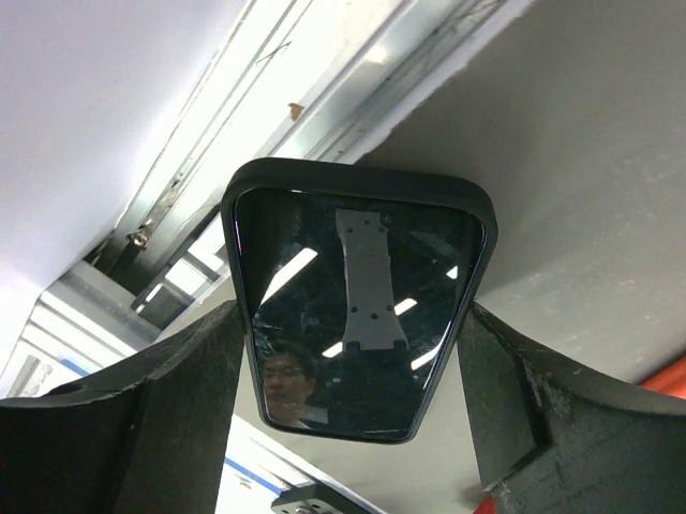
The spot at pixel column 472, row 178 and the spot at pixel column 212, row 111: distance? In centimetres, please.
A straight line from the spot at pixel column 472, row 178 to the spot at pixel column 212, row 111 would be 12.5 cm long.
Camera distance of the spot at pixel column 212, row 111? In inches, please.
From the viewpoint of this photo, the spot at pixel column 212, row 111 is 7.3 in away.
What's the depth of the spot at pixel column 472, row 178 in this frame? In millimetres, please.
The spot at pixel column 472, row 178 lies at roughly 118 mm from the camera.
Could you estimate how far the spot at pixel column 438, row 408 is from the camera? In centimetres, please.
From the viewpoint of this photo, the spot at pixel column 438, row 408 is 19.5 cm away.
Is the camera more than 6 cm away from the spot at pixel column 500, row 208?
Yes
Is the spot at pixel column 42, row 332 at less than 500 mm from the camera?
Yes
